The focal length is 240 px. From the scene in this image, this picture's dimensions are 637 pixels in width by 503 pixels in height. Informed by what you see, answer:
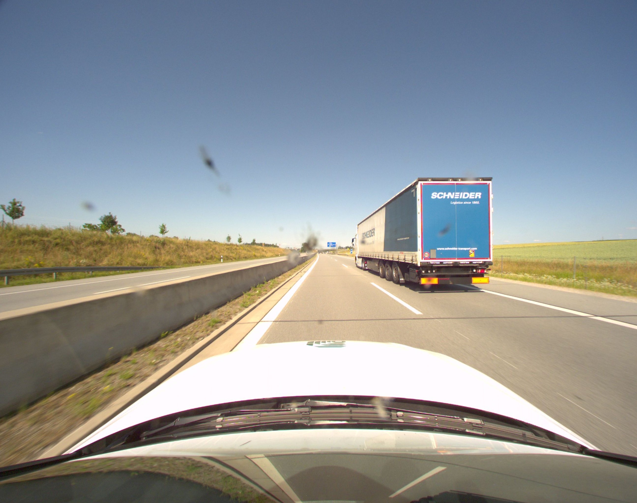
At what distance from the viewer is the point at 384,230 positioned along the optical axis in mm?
12470

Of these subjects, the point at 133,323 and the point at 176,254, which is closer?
the point at 133,323

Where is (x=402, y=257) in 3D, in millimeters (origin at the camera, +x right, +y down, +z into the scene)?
(3242, 298, 9691)

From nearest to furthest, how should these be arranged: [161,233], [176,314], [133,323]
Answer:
[133,323] → [176,314] → [161,233]

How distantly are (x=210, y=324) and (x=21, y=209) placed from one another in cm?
3149

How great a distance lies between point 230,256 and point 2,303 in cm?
4334

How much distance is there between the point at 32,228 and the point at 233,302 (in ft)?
79.2

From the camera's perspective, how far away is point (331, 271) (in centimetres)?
1840

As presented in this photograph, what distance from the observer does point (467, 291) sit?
28.1ft

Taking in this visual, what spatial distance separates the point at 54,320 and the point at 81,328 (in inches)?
13.7

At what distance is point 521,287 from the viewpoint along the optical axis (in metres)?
9.43

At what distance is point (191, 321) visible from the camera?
5.10 meters

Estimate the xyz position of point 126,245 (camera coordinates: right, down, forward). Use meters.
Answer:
(-21.71, -0.48, 26.30)

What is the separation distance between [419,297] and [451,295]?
104 cm

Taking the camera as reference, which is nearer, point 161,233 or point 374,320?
point 374,320

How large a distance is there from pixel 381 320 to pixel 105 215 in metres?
40.5

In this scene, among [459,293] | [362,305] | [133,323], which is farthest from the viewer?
[459,293]

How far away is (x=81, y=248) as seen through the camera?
815 inches

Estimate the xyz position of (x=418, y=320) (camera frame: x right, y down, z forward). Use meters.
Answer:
(2.09, 1.51, 5.19)

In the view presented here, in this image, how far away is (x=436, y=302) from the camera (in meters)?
6.90

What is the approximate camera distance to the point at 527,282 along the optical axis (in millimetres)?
10904

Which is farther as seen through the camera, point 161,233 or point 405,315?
point 161,233

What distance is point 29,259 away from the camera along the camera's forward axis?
15.8 m
